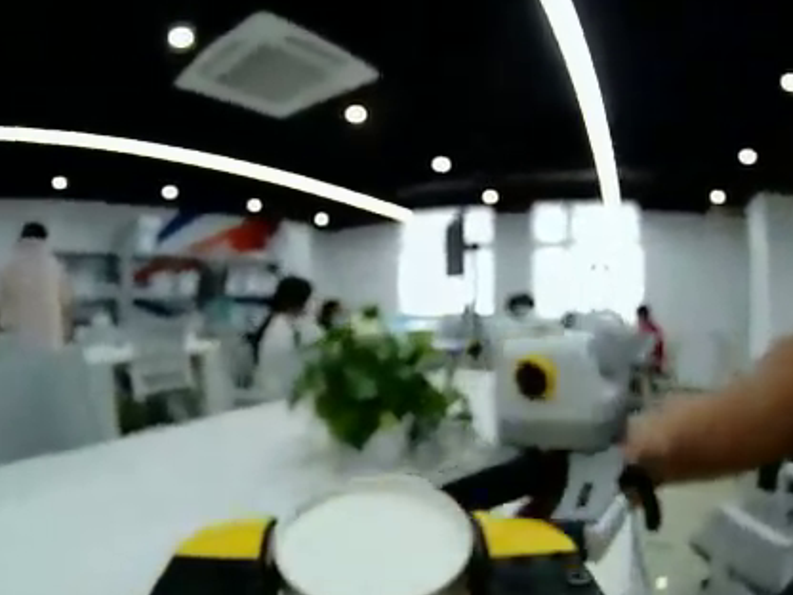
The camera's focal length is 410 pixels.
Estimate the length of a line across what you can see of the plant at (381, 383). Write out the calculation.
True span ~ 29.9 cm
Edges: (320, 417), (439, 352)
Span in the image = sqrt((439 - 320)**2 + (417 - 352)**2) = 136 px
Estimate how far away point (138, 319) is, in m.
4.676
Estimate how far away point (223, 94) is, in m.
2.181
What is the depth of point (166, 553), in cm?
51.8
